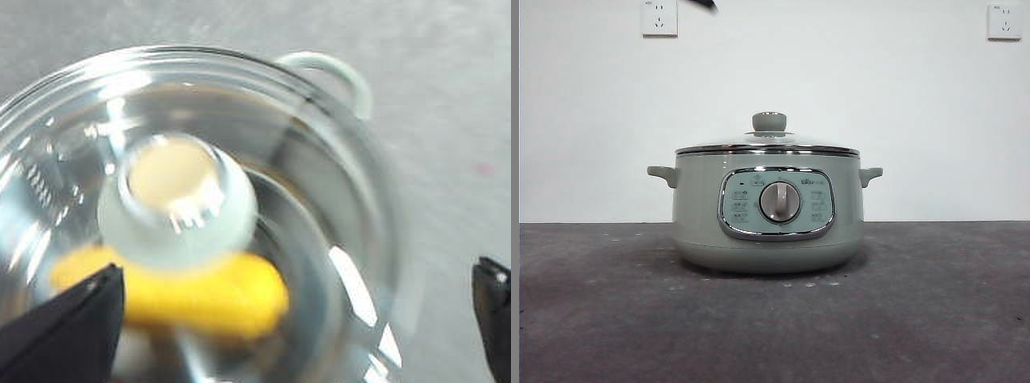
**Question:** what depth is the lid at pixel (x=17, y=195) at
**Answer:** 13.7 in

**Question:** How would you describe where the corn at pixel (x=207, y=295) is, relative to the fingers, on all three gripper axes?
**Answer:** left 2.0 in, then down 5.0 in, then forward 7.5 in

**Question:** Compute the lateral displacement of the knob at pixel (x=175, y=201) from the center of the fingertips.
**Answer:** left 2.1 in

**Question:** What is the forward (approach-axis) distance from the jaw tips to the knob at pixel (x=175, y=201)?
**Answer:** 5.2 in

**Question:** Compared with the jaws, is the lid at pixel (x=17, y=195) on the left or the right?
**Answer:** left

